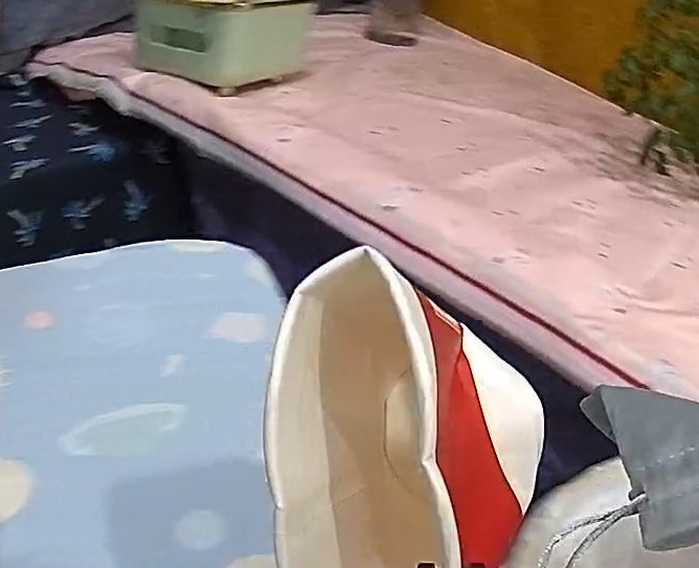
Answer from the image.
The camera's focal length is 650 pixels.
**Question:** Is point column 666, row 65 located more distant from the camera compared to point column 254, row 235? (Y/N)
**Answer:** N

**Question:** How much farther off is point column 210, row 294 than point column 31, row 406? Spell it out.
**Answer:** Eleven centimetres

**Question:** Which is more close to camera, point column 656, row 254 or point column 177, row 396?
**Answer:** Point column 177, row 396

